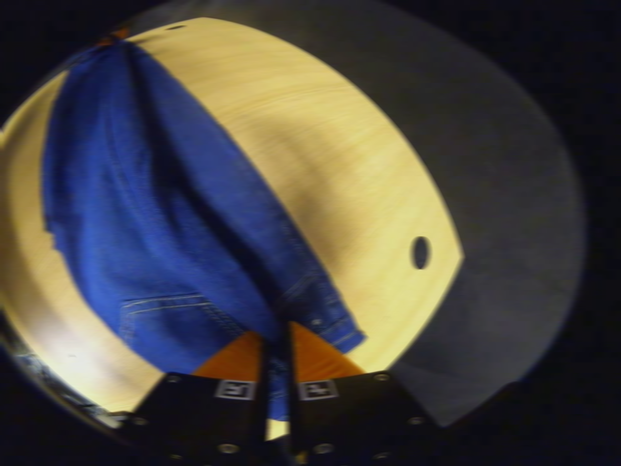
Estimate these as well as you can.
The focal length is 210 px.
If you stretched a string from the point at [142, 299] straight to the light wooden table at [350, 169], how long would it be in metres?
0.269 metres.
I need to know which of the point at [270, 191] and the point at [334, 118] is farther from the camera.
The point at [334, 118].
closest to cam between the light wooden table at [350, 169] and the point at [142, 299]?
The point at [142, 299].
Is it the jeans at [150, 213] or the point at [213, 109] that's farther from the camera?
The point at [213, 109].
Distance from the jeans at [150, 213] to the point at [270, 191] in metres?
0.106 metres.
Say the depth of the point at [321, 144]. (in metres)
0.232 metres.
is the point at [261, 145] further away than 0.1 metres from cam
Yes.
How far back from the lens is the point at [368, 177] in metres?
0.263 metres.
